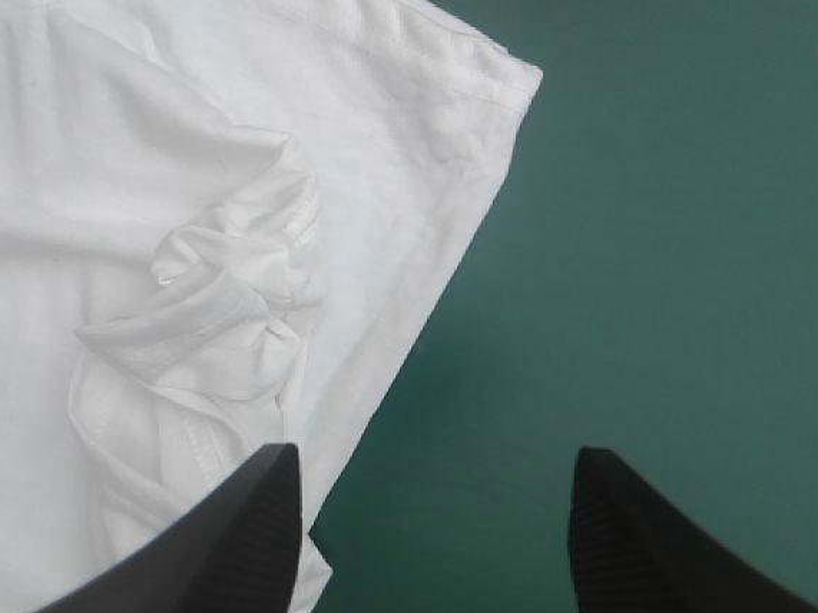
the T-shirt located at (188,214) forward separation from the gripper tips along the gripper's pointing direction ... 0.131 m
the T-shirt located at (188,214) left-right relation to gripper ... Left
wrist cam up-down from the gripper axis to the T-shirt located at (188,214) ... 0.019 m up
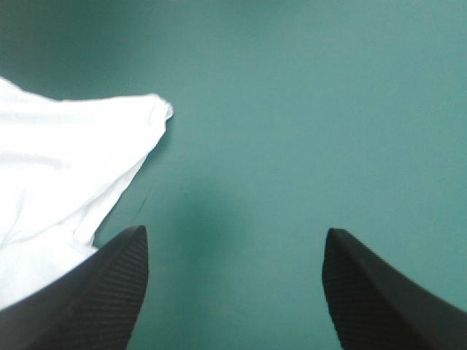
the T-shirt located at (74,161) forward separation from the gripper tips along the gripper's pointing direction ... 0.192 m
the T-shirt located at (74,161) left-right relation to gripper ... Left
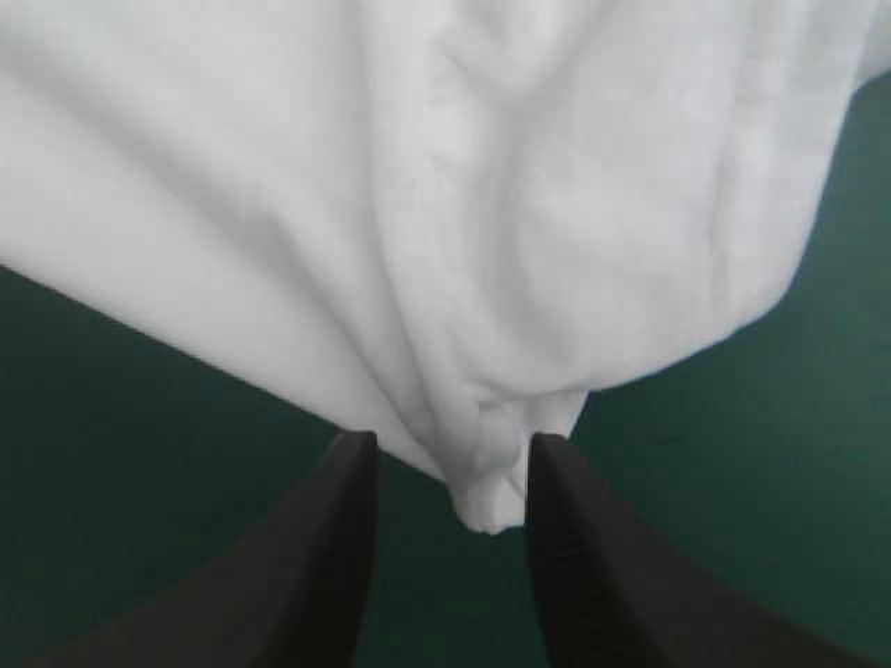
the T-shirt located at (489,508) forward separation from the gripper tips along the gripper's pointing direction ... 0.047 m
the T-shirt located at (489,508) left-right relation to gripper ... Right
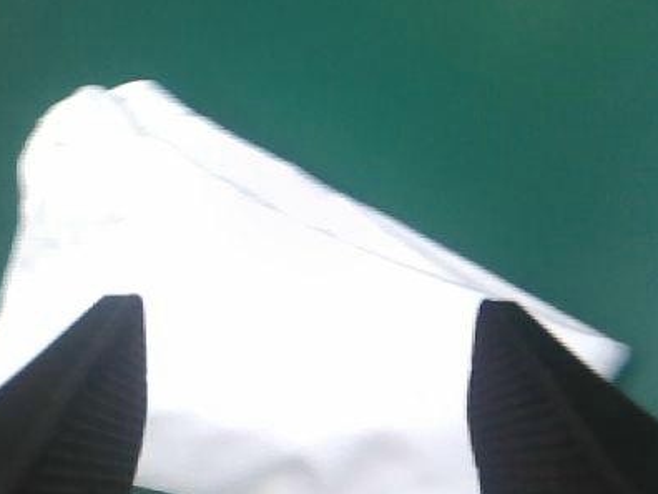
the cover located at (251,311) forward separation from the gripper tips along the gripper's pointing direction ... 0.179 m
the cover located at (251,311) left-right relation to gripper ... Left
